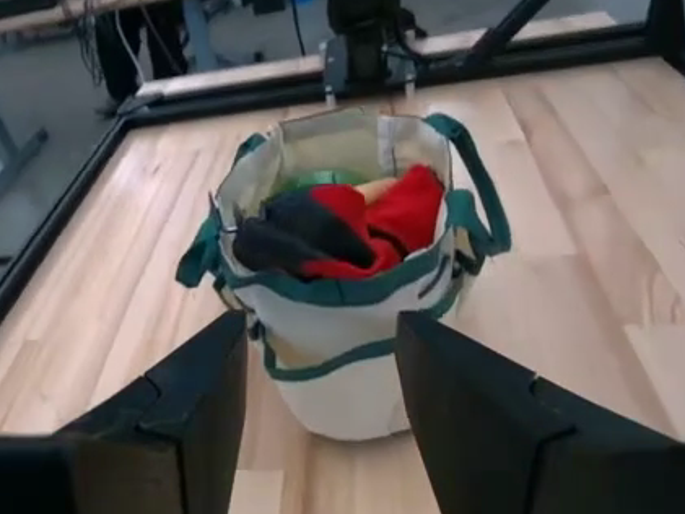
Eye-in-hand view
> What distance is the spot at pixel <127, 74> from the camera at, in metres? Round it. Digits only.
2.30
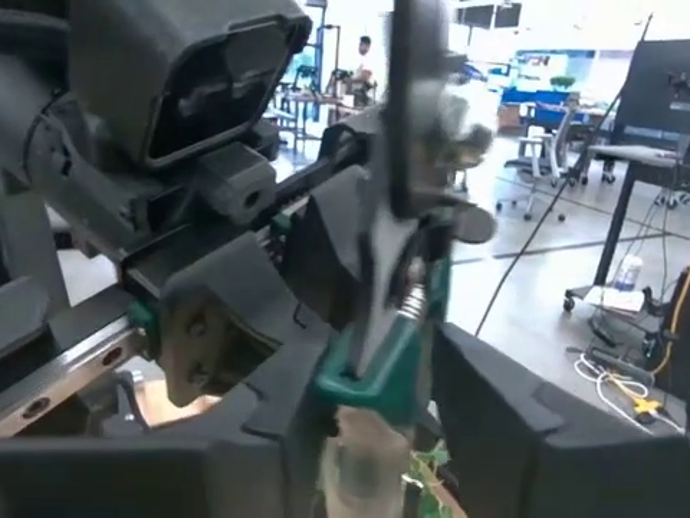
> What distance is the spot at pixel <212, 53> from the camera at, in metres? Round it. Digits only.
0.12
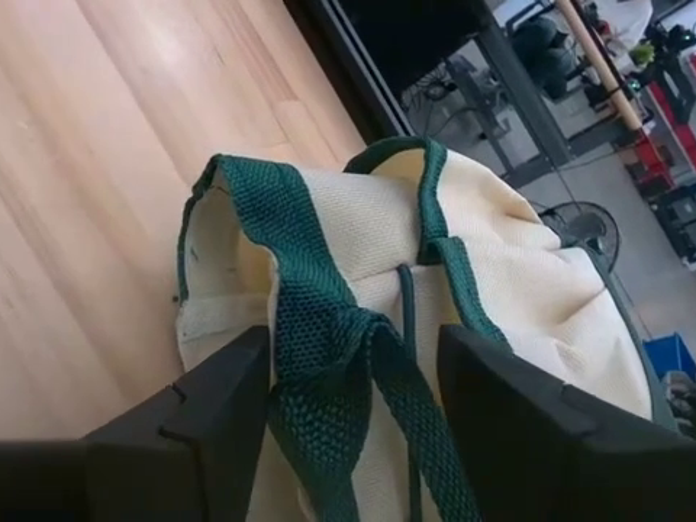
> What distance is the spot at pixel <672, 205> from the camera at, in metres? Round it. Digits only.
5.67
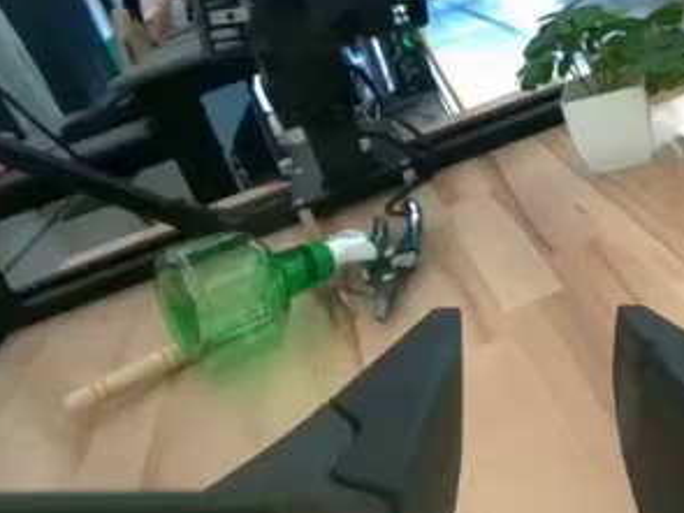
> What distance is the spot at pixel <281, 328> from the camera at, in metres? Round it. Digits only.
0.53
